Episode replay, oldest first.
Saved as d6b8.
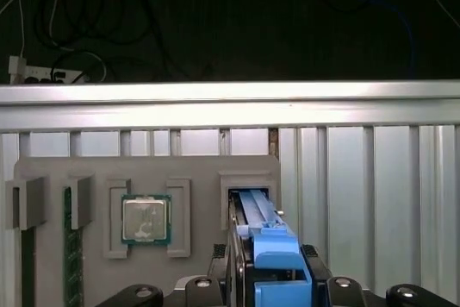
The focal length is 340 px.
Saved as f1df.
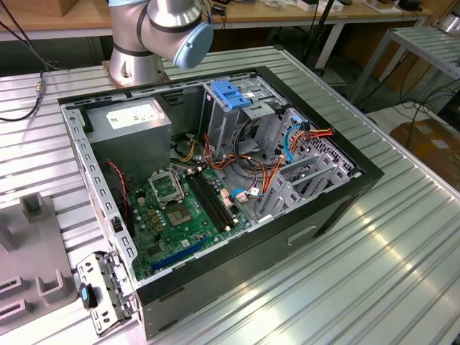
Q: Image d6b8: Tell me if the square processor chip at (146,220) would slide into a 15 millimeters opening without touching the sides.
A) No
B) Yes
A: A)
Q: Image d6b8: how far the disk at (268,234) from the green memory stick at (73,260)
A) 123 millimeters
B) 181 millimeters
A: B)
